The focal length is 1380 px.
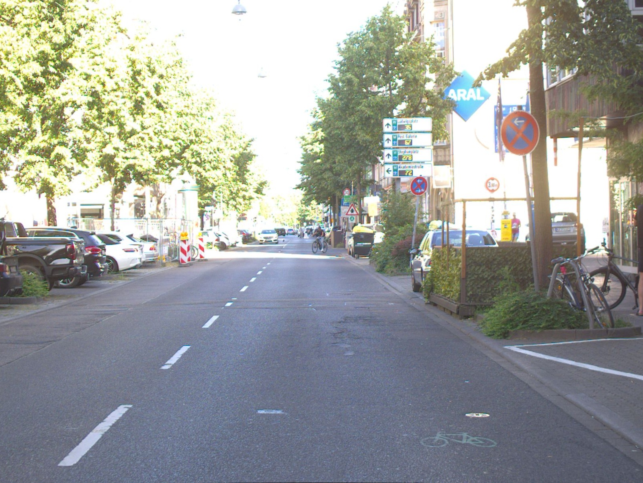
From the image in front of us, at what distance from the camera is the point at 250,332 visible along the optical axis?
19699 millimetres

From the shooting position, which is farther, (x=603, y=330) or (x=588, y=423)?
(x=603, y=330)

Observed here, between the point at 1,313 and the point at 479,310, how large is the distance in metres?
9.32

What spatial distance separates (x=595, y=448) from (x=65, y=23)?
21929 millimetres

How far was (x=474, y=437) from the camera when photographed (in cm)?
1000

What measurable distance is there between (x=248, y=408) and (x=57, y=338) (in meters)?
8.89

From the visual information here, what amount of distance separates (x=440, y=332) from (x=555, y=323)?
9.50 feet

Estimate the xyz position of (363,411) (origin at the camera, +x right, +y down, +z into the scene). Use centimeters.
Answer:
(35, 138, 1131)

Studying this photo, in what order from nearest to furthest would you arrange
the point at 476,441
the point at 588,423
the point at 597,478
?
the point at 597,478 → the point at 476,441 → the point at 588,423

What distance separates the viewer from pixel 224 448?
9.41m

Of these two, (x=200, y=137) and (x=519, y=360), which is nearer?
(x=519, y=360)

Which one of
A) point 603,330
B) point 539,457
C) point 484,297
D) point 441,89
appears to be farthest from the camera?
point 441,89

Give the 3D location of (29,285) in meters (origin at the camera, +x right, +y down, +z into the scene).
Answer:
(-5.93, 0.89, 27.90)

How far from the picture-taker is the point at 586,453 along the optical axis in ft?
30.5

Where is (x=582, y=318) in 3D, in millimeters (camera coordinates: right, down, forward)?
(3330, 981, 17559)

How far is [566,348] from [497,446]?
737cm

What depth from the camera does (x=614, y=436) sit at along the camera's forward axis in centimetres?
1018

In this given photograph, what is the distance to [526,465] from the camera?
891cm

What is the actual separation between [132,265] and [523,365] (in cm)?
3147

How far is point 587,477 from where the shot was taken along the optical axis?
8.46m

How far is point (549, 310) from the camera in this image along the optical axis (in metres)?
17.7

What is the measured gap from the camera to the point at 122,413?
11.1m
